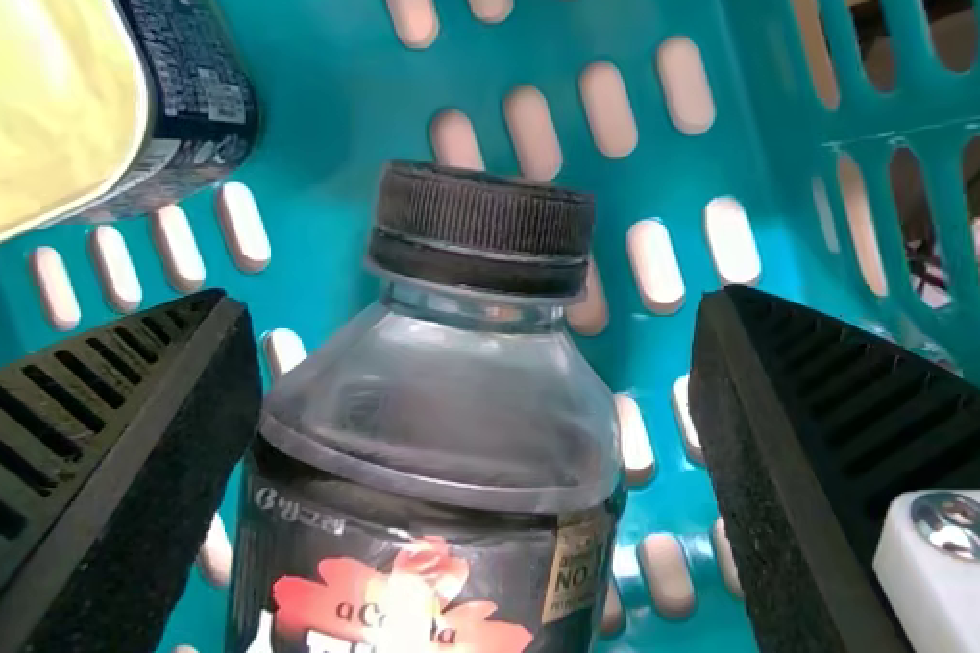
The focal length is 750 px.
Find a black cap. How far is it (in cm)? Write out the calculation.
Pixel: (462, 227)
Endpoints: (376, 214), (588, 249)
Size in the image = sqrt((588 - 376)**2 + (249 - 214)**2) = 215 px
True size ~ 3.8 cm
Depth = focal length * true size / size in the image = 750 * 3.8 / 215 = 13.3 cm
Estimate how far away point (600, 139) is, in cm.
17.1
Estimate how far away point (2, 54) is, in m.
0.129
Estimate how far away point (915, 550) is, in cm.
6.1
